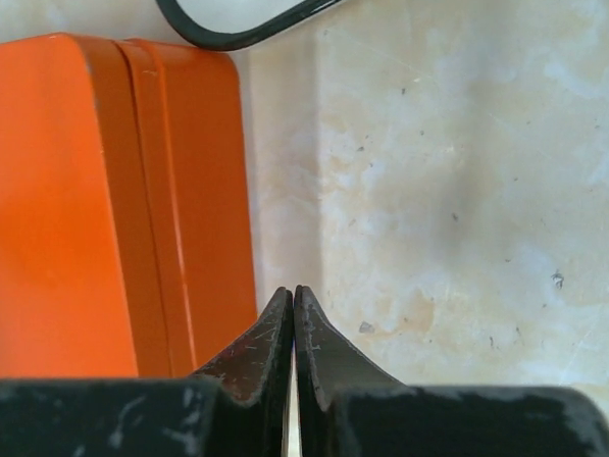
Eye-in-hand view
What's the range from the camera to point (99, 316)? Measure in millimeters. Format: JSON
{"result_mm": 180}

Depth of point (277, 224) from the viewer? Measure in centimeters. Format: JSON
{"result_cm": 21.9}

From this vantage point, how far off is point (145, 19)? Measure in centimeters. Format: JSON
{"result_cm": 22.7}

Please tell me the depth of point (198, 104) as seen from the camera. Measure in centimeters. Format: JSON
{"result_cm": 18.8}

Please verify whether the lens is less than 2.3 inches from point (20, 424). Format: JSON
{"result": true}

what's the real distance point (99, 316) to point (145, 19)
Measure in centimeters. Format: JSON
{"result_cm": 15.1}

